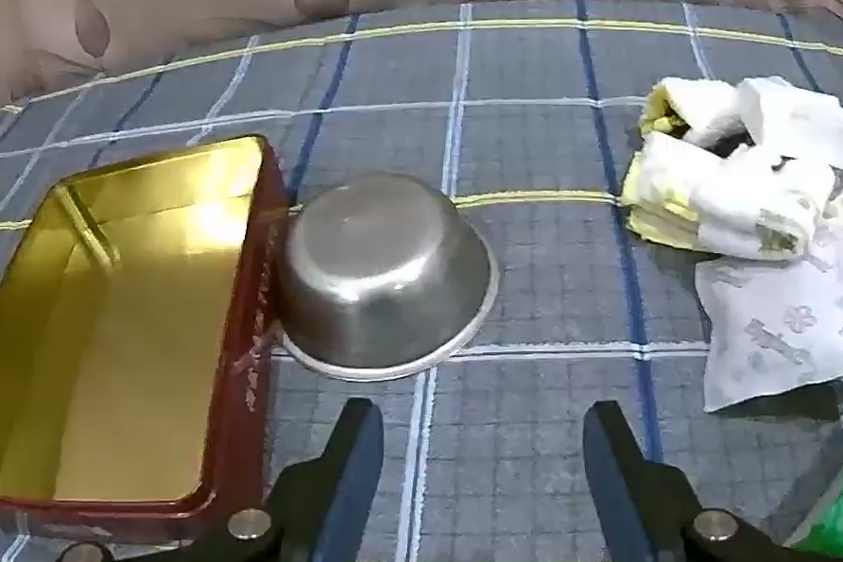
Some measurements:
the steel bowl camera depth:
26.3 cm.
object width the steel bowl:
11.3 cm.
